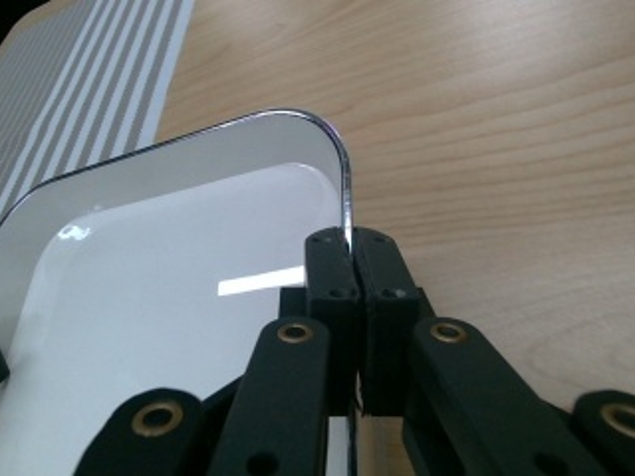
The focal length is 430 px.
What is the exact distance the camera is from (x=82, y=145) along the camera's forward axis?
1.023 ft

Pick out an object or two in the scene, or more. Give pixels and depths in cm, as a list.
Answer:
- tray (159, 288): 16.9 cm

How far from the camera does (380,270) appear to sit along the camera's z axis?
84 mm

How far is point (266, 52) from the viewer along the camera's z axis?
0.890ft

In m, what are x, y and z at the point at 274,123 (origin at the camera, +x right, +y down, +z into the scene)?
(-0.014, -0.038, 0.144)

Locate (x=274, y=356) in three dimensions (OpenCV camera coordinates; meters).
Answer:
(-0.006, 0.018, 0.064)

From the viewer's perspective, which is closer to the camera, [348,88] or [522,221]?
[522,221]

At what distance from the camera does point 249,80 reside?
264 mm

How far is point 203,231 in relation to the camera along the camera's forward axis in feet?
0.562

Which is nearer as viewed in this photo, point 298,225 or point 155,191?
point 298,225

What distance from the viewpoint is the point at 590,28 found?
0.592 ft

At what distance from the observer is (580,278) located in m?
0.136

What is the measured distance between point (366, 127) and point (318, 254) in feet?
0.425

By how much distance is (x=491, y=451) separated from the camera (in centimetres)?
4.7

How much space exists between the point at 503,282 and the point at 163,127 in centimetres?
22.6

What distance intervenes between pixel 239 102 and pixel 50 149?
0.176 m

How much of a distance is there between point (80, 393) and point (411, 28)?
22.9 cm

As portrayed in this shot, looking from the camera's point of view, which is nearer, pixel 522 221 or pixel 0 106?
pixel 522 221
